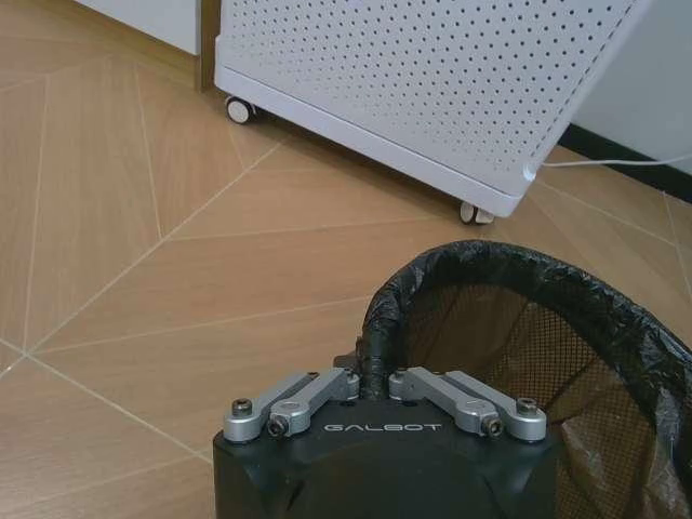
Question: Give the 3D distance separating the point at 114,383 and the point at 590,171. No need to be exact.
Answer: approx 1.08 m

Question: How far off is the point at 458,221 from whoever took this picture? No need to be exact.
Answer: Estimated at 0.76 m.

Question: Estimate how far from the lens the point at 114,28 is. No need to be exact.
Answer: Estimated at 0.84 m.

